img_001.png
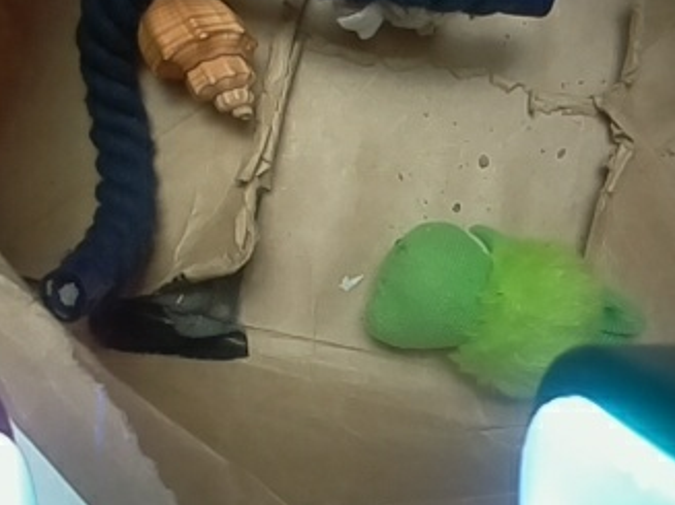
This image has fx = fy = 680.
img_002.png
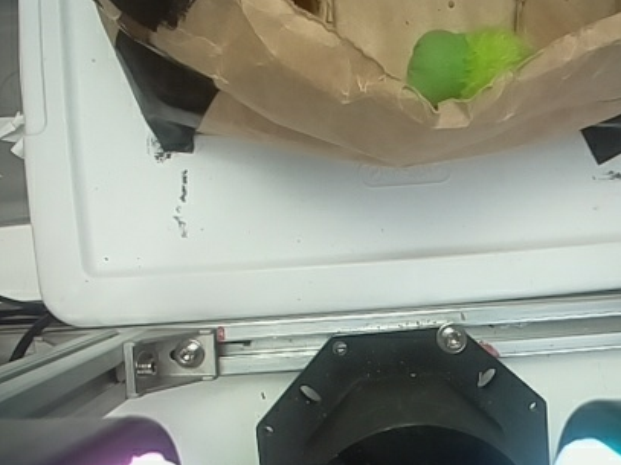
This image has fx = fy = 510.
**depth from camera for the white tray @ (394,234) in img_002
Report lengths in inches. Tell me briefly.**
About 11.0 in.

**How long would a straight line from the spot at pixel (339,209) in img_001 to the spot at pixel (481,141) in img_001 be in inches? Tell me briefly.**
Estimated: 1.9 in.

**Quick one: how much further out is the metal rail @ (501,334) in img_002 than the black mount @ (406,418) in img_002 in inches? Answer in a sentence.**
The metal rail @ (501,334) in img_002 is farther by 2.9 in.

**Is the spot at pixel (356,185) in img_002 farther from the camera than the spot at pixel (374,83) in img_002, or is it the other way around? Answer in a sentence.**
I think the spot at pixel (356,185) in img_002.

